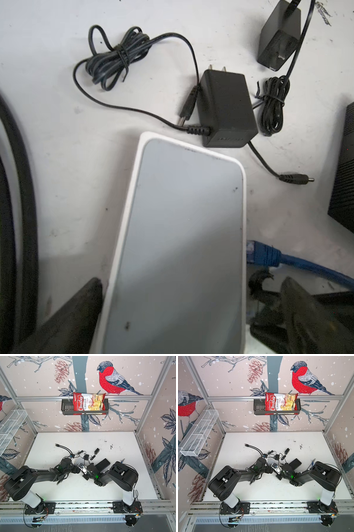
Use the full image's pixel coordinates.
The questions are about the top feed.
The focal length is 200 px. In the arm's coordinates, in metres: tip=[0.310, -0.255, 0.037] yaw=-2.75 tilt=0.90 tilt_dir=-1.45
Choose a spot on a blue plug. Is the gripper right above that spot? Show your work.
Blue plug: pixel (262, 253)
Where the gripper would land: (186, 286)
Error right in the picture ~ 0.050 m
Error up in the picture ~ 0.015 m
Picture right, in the arm's axes = (cos(yaw), sin(yaw)) = (cos(-2.75), sin(-2.75)) = (-0.924, -0.382)
Picture up, in the arm's axes = (-sin(yaw), cos(yaw)) = (0.382, -0.924)
Move = error right * picture right + error up * picture up = 0.050 * (-0.924, -0.382) + 0.015 * (0.382, -0.924) = (-0.040, -0.033) m
Goal = tip + move = (0.310, -0.255) + (-0.040, -0.033) = (0.270, -0.288) m
Distance to move = sqrt((-0.040)**2 + (-0.033)**2) = 0.052 m
Lined up (within 0.02 m)? 0.052 >= 0.02, so no
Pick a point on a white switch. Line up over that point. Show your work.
White switch: pixel (178, 233)
Where the gripper would land: (186, 286)
Error right in the picture ~ -0.004 m
Error up in the picture ~ 0.023 m
Picture right, in the arm's axes = (cos(yaw), sin(yaw)) = (cos(-2.75), sin(-2.75)) = (-0.924, -0.382)
Picture up, in the arm's axes = (-sin(yaw), cos(yaw)) = (0.382, -0.924)
Move = error right * picture right + error up * picture up = -0.004 * (-0.924, -0.382) + 0.023 * (0.382, -0.924) = (0.012, -0.020) m
Goal = tip + move = (0.310, -0.255) + (0.012, -0.020) = (0.322, -0.275) m
Distance to move = sqrt(0.012**2 + (-0.020)**2) = 0.023 m
Lined up already (within 0.02 m)? 0.023 >= 0.02, so no
